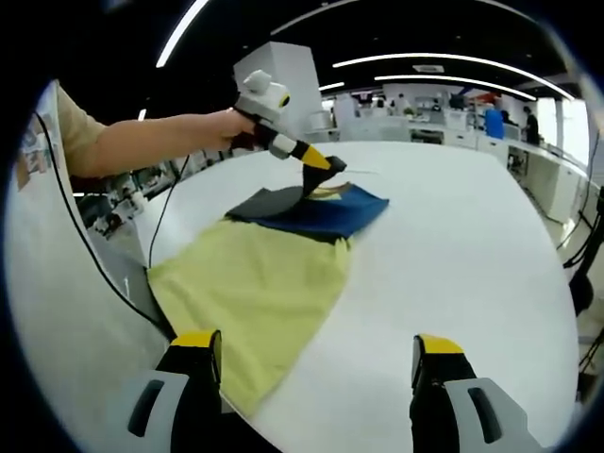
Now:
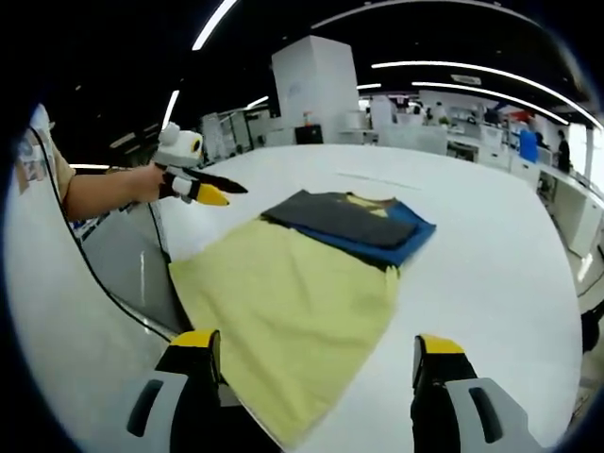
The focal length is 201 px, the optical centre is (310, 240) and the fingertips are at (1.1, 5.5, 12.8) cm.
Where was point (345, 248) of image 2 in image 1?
[299, 231]
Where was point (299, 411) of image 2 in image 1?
[257, 381]
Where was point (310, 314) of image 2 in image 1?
[268, 291]
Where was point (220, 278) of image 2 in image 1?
[189, 273]
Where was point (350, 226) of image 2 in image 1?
[304, 211]
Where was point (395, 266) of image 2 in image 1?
[345, 239]
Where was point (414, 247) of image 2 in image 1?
[366, 221]
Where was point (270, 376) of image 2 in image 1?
[231, 350]
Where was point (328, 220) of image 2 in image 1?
[284, 210]
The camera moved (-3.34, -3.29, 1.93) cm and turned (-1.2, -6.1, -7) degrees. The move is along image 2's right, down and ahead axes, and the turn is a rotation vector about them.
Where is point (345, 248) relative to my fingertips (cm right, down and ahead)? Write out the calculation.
Same point in image 1: (299, 231)
Lens distortion: small
Without the rotation = (299, 231) rotated by (1.2, 6.1, 7) degrees = (322, 227)
Shift in x = 322 - 345 = -23 px
Pixels from centre = 322 - 310 = 12 px
Depth = (focal length * move right - pixels from centre * move ahead) / shift = (201 * (-3.34) - 12 * 1.93) / (-23) = (-671.34 - 23.16) / (-23) = -694.5 / (-23) = 30.2 cm
Right of the camera = (x - centre x) * depth / focal length = (345 - 310) * 30.2 / 201 = 5.3 cm
Down from the camera = (y - centre y) * depth / focal length = (248 - 240) * 30.2 / 201 = 1.2 cm
From the fingertips = (right, down, depth) - fingertips = (5.3, 1.2, 30.2) - (1.1, 5.5, 12.8) = (4.2, -4.3, 17.4) cm
Between the fingers? no
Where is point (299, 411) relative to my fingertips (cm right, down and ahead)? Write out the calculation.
Same point in image 1: (257, 381)
Lens distortion: too large to triangulate
Depth by eye: about 12.1 cm
Right of the camera: about -0.9 cm
Down from the camera: about 14.2 cm
From the fingertips = (right, down, depth) - fingertips = (-0.9, 14.2, 12.1) - (1.1, 5.5, 12.8) = (-2.0, 8.7, -0.7) cm
Between the fingers? no
